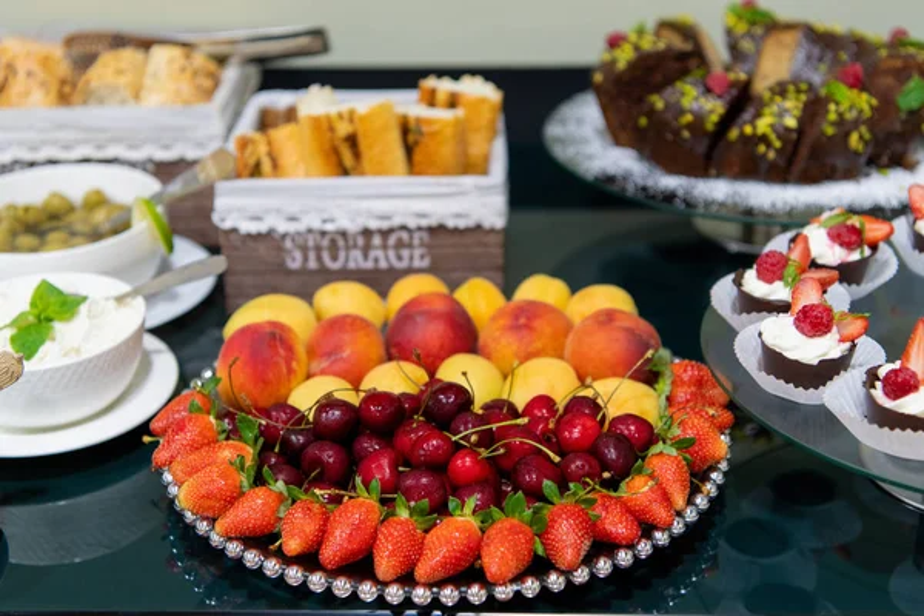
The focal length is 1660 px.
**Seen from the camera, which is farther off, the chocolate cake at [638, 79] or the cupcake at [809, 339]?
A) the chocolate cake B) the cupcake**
A)

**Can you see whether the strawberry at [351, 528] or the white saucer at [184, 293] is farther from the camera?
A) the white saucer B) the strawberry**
A)

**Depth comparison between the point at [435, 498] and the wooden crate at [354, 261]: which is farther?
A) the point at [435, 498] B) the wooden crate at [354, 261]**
B)

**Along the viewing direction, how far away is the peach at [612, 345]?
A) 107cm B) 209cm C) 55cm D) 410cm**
A)

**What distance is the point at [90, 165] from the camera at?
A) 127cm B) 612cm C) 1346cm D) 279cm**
A)

